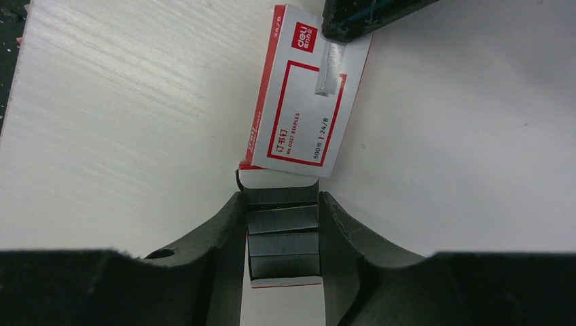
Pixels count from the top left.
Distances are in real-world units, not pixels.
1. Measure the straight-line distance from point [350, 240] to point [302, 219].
About 60 millimeters.
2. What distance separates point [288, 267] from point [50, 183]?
Roughly 121 millimeters.
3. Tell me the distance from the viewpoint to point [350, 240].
84 millimeters.
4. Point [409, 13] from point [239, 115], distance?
About 79 millimeters, straight-line.
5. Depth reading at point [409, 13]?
The depth is 101 millimeters.
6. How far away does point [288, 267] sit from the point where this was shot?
Close to 147 millimeters.
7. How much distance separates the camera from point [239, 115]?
About 137 millimeters from the camera.
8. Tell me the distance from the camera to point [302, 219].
143 millimeters or so.
